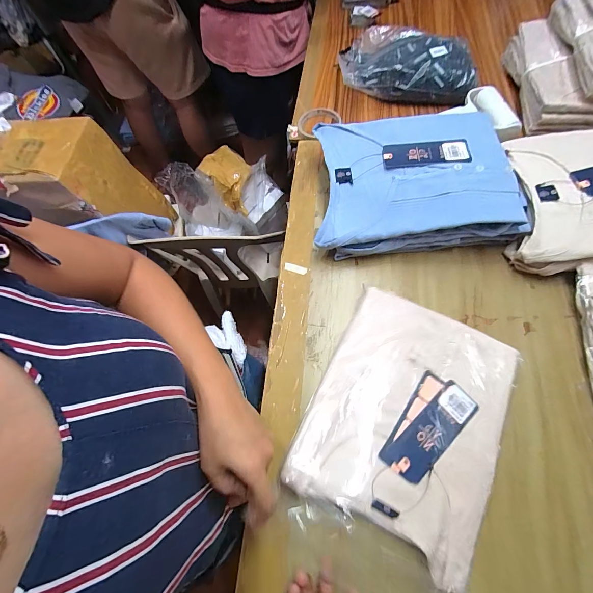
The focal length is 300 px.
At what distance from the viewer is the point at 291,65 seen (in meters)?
0.818

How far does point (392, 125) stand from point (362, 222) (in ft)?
0.573

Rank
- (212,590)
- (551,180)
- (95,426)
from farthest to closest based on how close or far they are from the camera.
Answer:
(212,590)
(551,180)
(95,426)

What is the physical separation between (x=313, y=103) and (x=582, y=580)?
825 millimetres

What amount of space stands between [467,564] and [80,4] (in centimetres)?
150.0

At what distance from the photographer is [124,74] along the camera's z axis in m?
1.120

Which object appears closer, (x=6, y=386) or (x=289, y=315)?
(x=6, y=386)

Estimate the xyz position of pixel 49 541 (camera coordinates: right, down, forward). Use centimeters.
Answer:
(-12.1, 12.0, 14.6)

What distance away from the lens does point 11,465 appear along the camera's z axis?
0.468 ft

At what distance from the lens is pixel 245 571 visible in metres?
0.319

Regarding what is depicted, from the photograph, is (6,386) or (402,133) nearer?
(6,386)

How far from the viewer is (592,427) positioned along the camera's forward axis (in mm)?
351

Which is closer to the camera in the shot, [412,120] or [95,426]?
[95,426]

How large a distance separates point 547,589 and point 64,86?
75.42 inches

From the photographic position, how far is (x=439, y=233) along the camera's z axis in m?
0.420

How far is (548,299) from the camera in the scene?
0.422 m

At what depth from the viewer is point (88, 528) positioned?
15.8cm

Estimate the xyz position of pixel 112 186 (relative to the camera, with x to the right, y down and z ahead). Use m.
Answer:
(-0.466, -0.280, 0.757)

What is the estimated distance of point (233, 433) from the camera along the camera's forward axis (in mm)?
271

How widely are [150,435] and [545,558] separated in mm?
411

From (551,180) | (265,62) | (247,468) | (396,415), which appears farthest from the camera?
(265,62)

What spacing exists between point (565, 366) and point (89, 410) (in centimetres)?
51.0

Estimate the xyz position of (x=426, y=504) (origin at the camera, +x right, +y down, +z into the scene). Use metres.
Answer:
(0.136, 0.217, 0.312)
